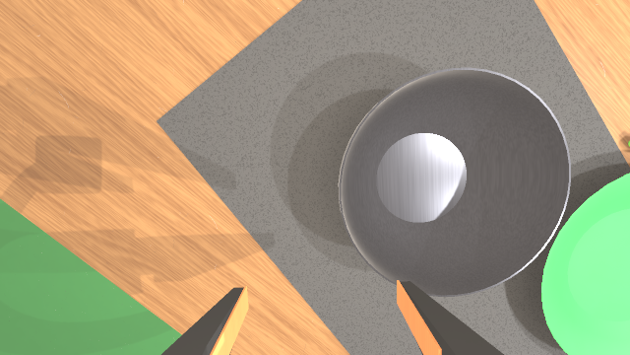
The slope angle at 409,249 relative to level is 42°.
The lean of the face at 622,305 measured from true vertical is 90°.
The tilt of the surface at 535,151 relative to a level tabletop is 69°.
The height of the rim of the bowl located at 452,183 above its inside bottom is 5.3 cm.
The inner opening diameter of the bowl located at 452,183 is 16.1 cm.
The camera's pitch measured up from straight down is 8°.
